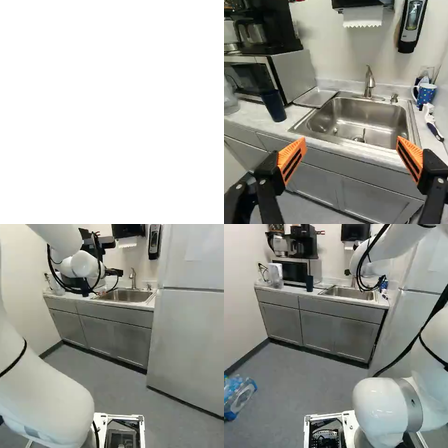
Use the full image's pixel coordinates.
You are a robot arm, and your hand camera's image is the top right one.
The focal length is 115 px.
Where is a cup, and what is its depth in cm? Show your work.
Position in the image: (273, 106)
Edges: (268, 89), (280, 121)
Size in pixels = √((280 - 268)² + (121 - 89)²) = 34 px
True size ≈ 17.9 cm
Depth = focal length · true size / size in pixels = 115 · 17.9 / 34 = 60.5 cm
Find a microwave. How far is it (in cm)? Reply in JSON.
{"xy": [291, 73], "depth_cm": 74.5}
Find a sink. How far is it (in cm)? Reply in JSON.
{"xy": [360, 113], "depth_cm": 90.1}
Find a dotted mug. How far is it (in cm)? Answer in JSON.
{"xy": [426, 94], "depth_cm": 67.2}
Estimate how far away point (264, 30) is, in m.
0.671
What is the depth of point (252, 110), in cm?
74.6
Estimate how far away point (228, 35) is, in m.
0.648
